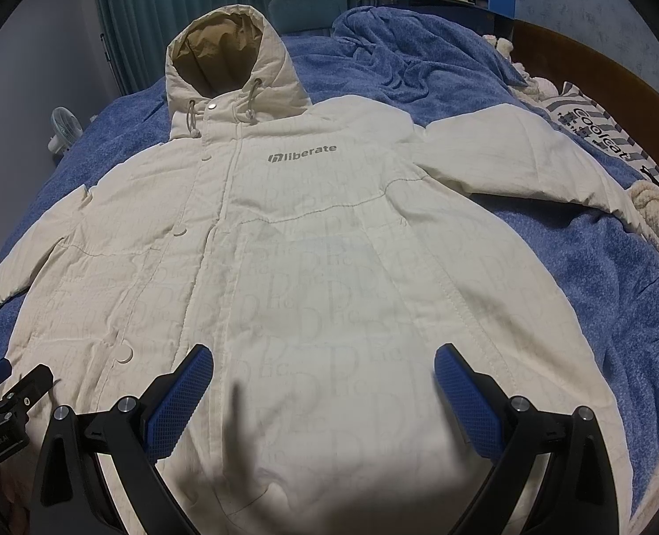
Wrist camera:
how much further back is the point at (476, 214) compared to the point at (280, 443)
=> Relative to the camera, the point at (476, 214) is deeper than the point at (280, 443) by 9 cm.
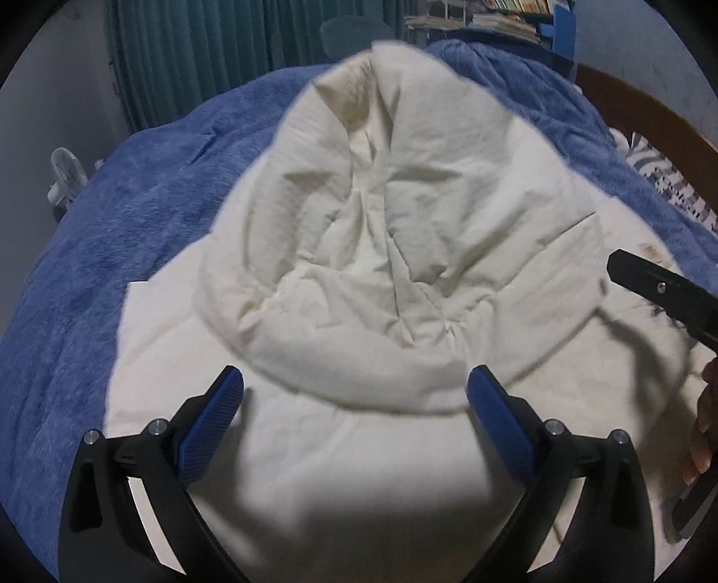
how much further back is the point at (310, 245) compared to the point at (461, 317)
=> Relative to the camera, the point at (310, 245) is deeper than the point at (461, 317) by 3 cm.
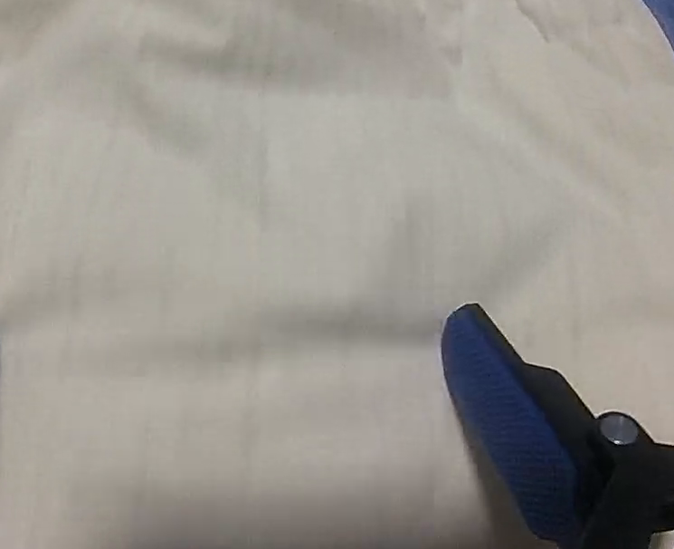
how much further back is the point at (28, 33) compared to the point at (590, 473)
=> Relative to the camera, the point at (28, 33) is deeper than the point at (590, 473) by 4 cm.
